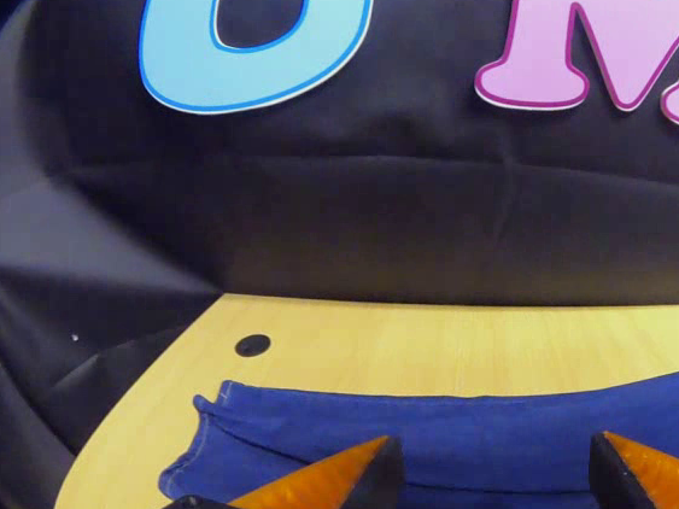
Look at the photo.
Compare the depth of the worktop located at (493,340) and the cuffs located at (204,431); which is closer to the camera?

cuffs

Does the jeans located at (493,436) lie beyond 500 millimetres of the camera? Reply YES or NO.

NO

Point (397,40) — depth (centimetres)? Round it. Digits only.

33

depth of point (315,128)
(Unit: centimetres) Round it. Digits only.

40

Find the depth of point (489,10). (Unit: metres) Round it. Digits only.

0.29

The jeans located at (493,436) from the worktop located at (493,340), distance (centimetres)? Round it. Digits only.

18

